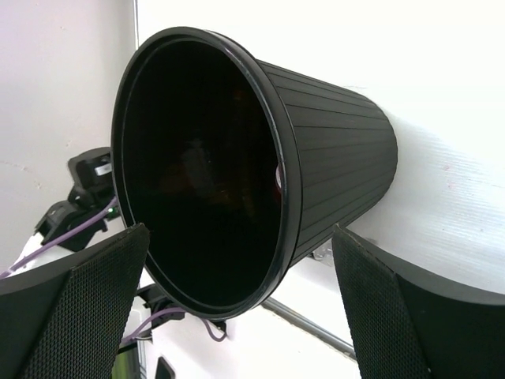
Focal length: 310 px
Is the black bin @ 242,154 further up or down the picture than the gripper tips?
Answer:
up
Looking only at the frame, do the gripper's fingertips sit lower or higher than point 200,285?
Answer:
higher
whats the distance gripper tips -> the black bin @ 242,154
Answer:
~275 mm
